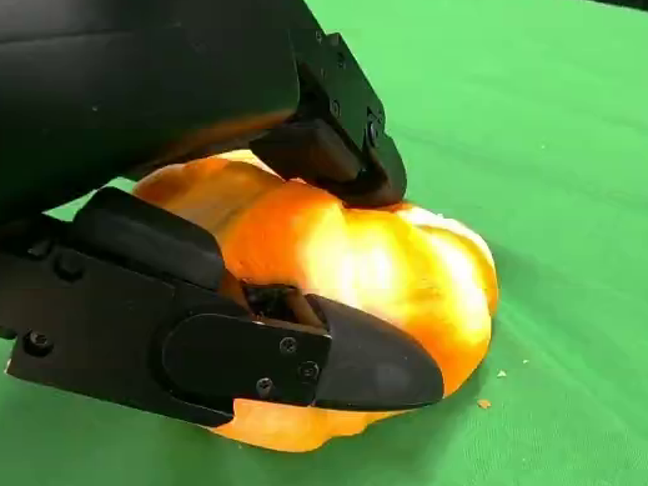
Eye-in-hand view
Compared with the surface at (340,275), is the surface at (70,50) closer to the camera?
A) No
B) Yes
B
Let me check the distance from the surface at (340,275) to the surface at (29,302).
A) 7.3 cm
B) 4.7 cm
A
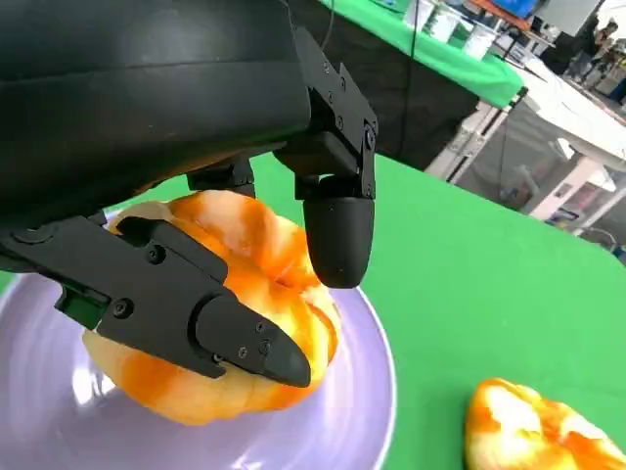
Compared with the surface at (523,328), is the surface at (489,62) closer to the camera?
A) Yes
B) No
B
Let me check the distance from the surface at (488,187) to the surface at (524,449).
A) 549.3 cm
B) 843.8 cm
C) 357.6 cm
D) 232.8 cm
D
